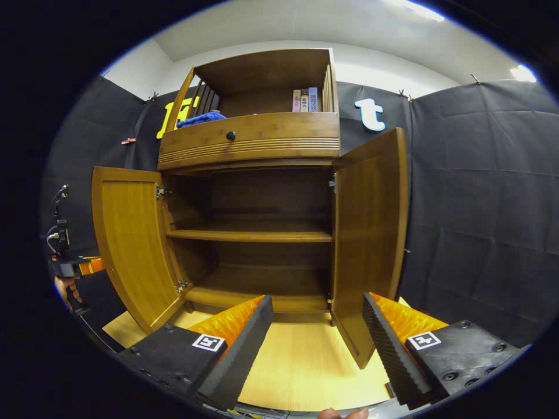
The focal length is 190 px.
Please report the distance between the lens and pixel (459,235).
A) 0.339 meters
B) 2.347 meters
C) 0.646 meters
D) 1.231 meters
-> C) 0.646 meters
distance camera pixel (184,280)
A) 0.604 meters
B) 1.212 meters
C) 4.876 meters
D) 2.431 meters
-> A) 0.604 meters
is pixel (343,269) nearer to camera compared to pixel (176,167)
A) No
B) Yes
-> B) Yes
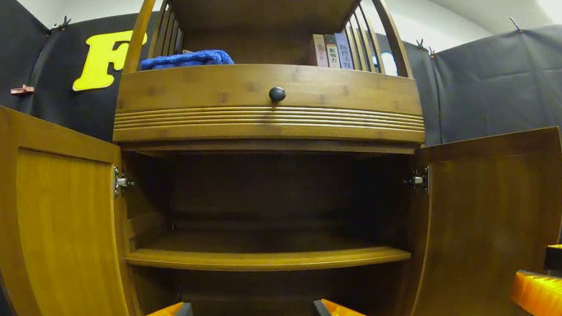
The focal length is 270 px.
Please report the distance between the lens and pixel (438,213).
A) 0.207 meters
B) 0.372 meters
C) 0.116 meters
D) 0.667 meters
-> B) 0.372 meters
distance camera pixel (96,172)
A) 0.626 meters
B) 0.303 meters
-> B) 0.303 meters
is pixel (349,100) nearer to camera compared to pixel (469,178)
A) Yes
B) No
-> B) No
